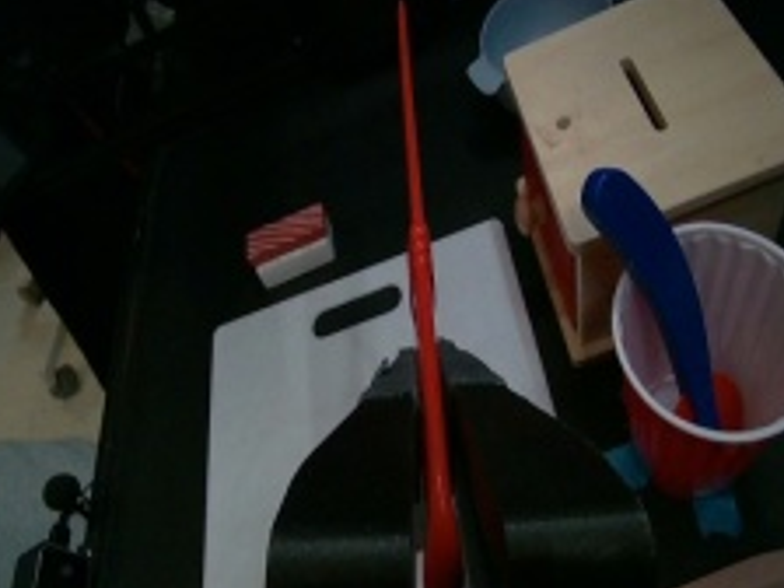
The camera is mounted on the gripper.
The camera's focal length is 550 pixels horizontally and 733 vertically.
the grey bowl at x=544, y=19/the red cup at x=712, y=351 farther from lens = grey bowl
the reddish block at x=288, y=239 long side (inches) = 3.0
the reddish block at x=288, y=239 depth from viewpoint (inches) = 19.2
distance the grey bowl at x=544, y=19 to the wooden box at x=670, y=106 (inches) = 9.0
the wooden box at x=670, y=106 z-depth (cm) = 34.4
